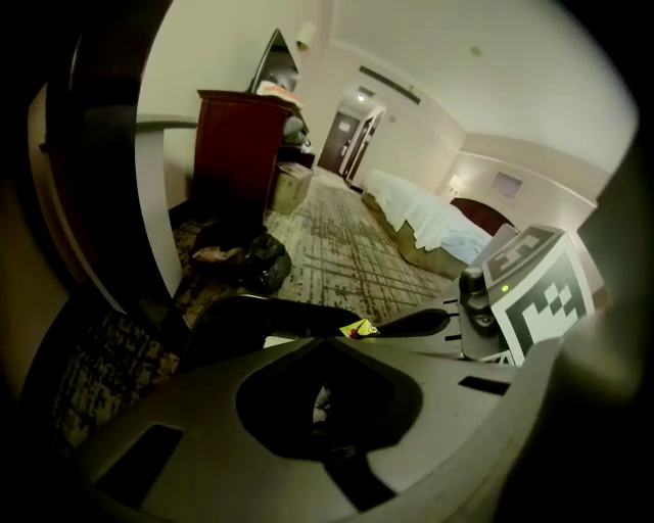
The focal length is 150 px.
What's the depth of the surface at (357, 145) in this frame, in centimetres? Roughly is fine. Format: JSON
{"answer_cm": 351}
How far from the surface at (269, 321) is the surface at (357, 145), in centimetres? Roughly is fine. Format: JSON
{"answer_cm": 458}
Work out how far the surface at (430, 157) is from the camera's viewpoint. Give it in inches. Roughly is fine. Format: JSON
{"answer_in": 112}
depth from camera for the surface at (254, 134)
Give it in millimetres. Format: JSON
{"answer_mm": 521}
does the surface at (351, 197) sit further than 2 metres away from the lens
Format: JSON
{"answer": true}
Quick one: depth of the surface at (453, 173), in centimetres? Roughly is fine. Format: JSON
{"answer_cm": 284}
